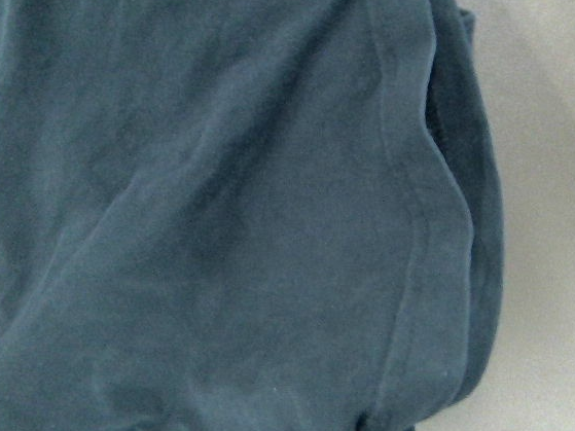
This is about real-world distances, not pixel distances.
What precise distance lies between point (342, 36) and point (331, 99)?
23 mm

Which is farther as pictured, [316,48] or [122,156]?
[122,156]

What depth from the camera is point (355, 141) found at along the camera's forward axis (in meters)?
0.19

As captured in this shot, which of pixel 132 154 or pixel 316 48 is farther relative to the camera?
pixel 132 154

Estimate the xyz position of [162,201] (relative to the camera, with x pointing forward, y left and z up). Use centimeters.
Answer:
(20.2, 5.3, 0.6)

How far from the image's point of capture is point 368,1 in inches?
6.85

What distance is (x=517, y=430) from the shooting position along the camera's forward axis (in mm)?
195

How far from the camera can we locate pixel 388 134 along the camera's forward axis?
0.18m

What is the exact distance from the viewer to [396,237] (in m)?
0.18

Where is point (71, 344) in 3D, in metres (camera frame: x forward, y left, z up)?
(0.214, 0.096, -0.058)

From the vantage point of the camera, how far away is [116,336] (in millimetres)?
212

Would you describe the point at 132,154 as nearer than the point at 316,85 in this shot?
No

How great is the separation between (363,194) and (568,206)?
0.08 m

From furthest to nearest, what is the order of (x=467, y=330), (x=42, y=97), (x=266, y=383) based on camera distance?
(x=42, y=97), (x=266, y=383), (x=467, y=330)

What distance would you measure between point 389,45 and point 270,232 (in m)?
0.09

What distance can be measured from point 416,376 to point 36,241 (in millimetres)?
189

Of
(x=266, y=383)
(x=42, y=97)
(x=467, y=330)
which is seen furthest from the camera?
(x=42, y=97)

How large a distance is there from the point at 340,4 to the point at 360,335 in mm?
127

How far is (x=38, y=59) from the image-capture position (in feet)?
0.73

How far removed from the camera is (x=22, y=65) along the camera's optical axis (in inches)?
8.79

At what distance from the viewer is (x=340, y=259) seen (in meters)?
0.19

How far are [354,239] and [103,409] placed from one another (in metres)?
0.14

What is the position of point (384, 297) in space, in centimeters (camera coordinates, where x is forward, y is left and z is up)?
(18.4, -3.8, -3.2)
